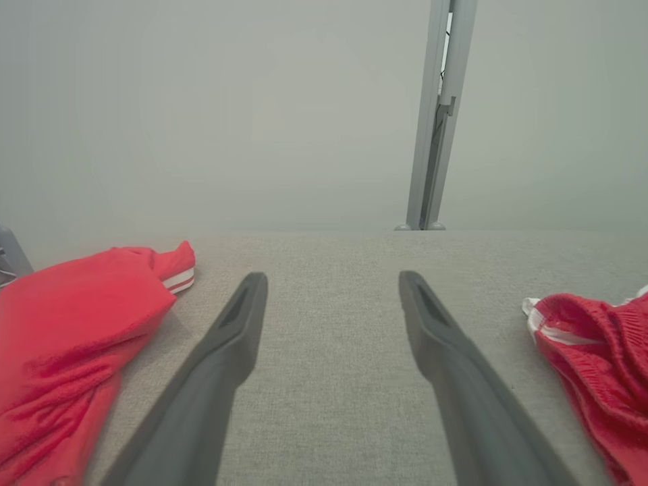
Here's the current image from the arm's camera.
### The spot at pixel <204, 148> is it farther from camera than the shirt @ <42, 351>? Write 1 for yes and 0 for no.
1

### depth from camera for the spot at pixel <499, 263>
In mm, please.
Around 354 mm

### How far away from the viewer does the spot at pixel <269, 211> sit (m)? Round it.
Around 0.74 m

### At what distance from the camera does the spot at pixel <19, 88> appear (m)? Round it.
Around 0.64 m

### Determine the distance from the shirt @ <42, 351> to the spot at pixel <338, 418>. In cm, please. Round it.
Around 20 cm

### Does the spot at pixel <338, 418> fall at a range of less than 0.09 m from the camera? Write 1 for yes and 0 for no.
0

